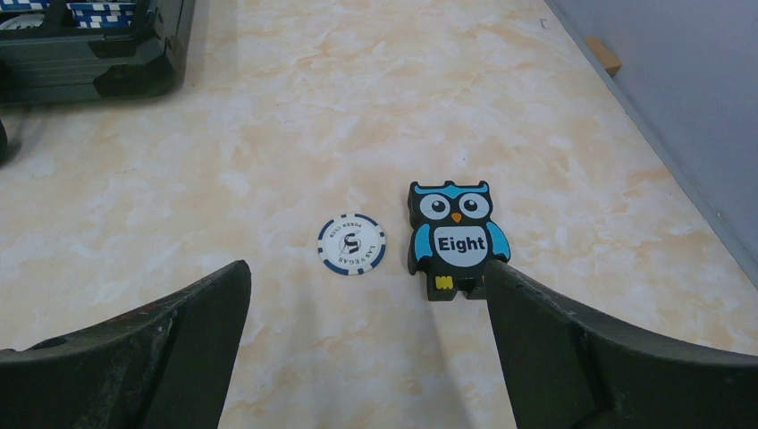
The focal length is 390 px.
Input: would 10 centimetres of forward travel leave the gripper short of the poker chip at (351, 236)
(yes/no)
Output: no
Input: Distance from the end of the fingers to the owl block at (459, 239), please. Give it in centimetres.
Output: around 8.2 centimetres
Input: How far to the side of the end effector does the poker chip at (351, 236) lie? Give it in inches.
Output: 0.5 inches to the left
